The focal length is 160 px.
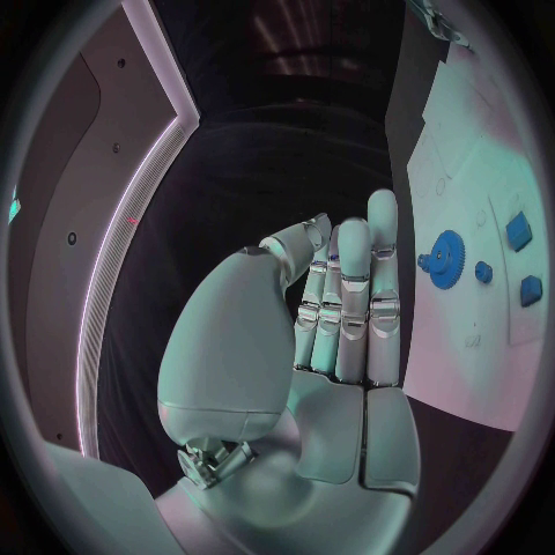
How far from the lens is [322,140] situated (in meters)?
0.901

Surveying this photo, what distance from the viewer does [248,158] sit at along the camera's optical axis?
93.6 cm

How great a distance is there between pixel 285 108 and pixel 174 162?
1.057 m

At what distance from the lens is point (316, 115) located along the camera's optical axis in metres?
0.958

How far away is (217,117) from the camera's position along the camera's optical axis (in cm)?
116.4

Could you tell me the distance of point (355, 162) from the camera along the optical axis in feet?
2.724

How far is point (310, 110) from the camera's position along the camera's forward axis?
975 millimetres

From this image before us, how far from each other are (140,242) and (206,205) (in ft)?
2.083

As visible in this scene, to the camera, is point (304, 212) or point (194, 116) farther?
point (194, 116)

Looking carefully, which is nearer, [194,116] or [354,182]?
[354,182]

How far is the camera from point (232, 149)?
0.989m

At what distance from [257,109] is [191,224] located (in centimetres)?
102.0

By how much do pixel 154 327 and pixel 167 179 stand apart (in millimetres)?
991

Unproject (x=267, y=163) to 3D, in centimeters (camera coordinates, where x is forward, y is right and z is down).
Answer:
(89.9, -7.6, -58.1)

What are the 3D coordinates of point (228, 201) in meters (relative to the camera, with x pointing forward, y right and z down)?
(0.863, -0.304, -0.361)

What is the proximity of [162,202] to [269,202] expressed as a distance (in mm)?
893

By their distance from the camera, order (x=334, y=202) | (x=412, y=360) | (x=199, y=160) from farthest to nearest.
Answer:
(x=199, y=160)
(x=334, y=202)
(x=412, y=360)

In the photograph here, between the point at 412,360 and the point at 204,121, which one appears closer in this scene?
the point at 412,360

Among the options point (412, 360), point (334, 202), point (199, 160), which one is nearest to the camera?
point (412, 360)

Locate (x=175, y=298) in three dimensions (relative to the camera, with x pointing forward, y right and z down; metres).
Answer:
(0.766, -0.585, 0.094)

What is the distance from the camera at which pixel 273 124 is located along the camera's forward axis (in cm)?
101.3

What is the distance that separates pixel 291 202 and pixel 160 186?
117.4 cm

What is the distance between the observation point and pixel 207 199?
2.943ft
